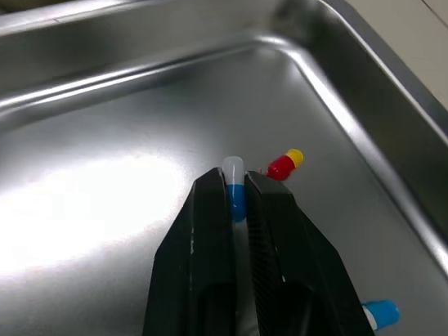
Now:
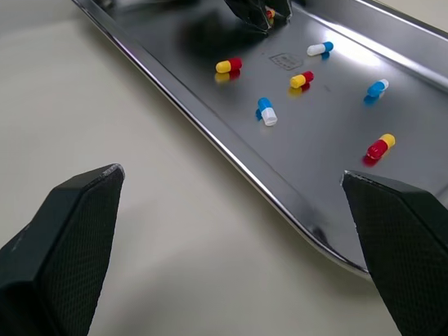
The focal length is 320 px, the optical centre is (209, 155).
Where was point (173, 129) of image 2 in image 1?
out of view
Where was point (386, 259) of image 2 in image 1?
on the gripper
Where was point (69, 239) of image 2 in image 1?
on the gripper
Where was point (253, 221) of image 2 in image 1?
out of view
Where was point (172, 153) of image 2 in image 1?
out of view
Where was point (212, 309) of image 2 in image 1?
out of view
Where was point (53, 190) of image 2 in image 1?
on the gripper
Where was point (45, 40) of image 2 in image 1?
out of view
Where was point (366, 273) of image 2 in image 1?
on the gripper
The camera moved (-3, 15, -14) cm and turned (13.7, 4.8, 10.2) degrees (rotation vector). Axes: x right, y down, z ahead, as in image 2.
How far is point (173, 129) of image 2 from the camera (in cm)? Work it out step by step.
In image 1: out of view, so can't triangulate
Estimated depth: about 18.7 cm
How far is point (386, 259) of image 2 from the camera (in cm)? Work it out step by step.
In image 1: it moves with the camera, so can't triangulate
Estimated depth: about 7.8 cm
